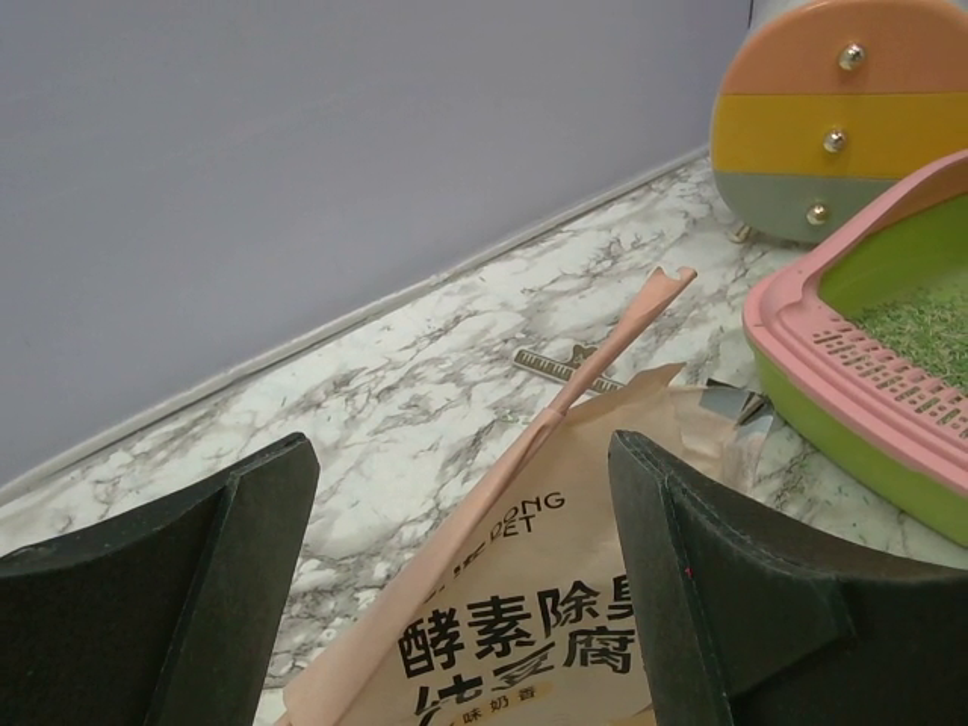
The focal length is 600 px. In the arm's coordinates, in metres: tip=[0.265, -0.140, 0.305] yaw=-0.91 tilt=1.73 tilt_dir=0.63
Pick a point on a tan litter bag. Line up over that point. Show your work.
Tan litter bag: pixel (505, 626)
Where the gripper would land: (513, 623)
Offset right in the image ≈ -0.004 m
Offset up in the image ≈ 0.000 m
Image right, in the arm's axes = (cos(yaw), sin(yaw)) = (cos(-0.91), sin(-0.91)) = (0.614, -0.790)
Image up, in the arm's axes = (-sin(yaw), cos(yaw)) = (0.790, 0.614)
Move = offset right × image right + offset up × image up = -0.004 × (0.614, -0.790) + 0.000 × (0.790, 0.614) = (-0.002, 0.003) m
Target = tip + move = (0.265, -0.140) + (-0.002, 0.003) = (0.263, -0.137) m
Length of the move = √((-0.002)² + 0.003²) = 0.004 m
Already lined up (within 0.02 m)? 0.004 < 0.02, so yes
